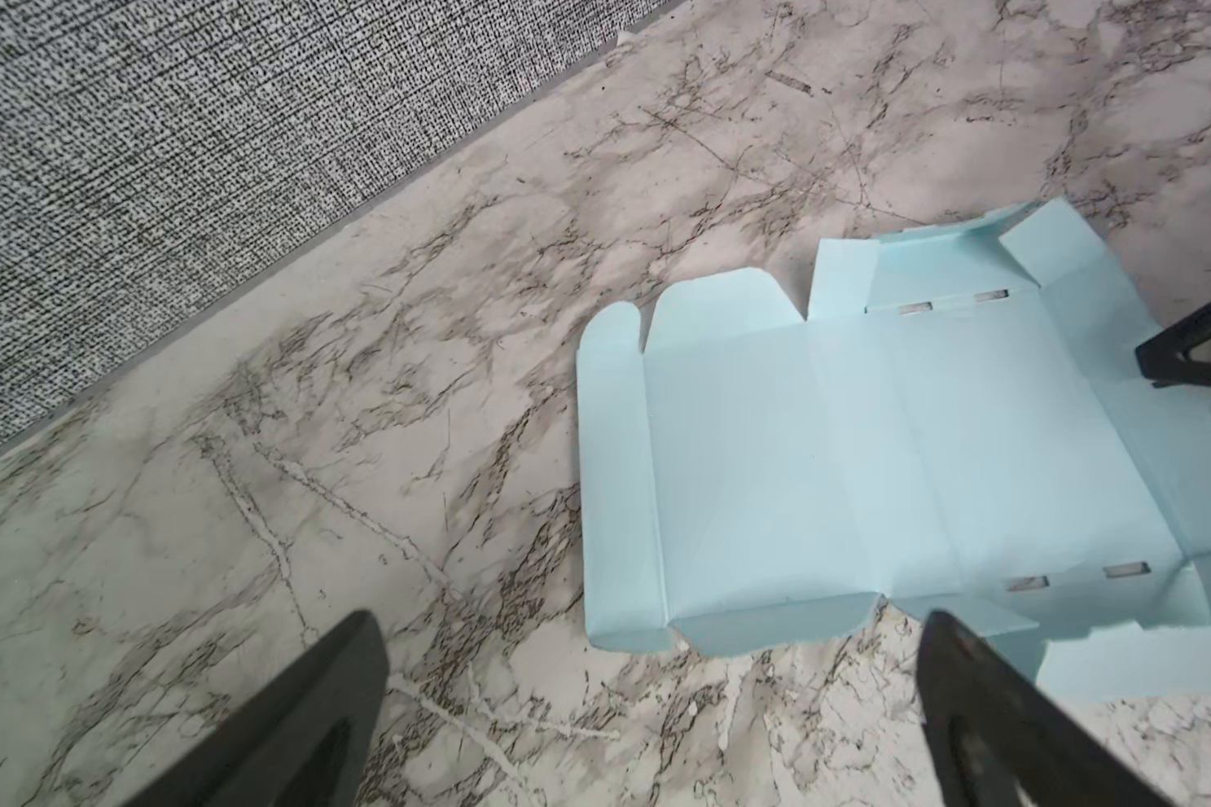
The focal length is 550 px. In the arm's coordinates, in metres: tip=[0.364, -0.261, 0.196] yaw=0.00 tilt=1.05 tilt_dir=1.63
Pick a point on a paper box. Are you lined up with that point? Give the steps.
Paper box: at (932, 445)
Spot straight below the gripper: (683, 693)
Error right in the image ≈ 0.136 m
Error up in the image ≈ 0.102 m
Image right, in the arm's axes = (cos(yaw), sin(yaw)) = (cos(0.00), sin(0.00)) = (1.000, 0.000)
Image up, in the arm's axes = (-sin(yaw), cos(yaw)) = (0.000, 1.000)
Move = error right · image right + error up · image up = 0.136 · (1.000, 0.000) + 0.102 · (0.000, 1.000) = (0.136, 0.102) m
Target = tip + move = (0.364, -0.261) + (0.136, 0.102) = (0.500, -0.159) m
Length of the move = √(0.136² + 0.102²) = 0.170 m
Lined up (within 0.02 m)? 0.170 ≥ 0.02, so no
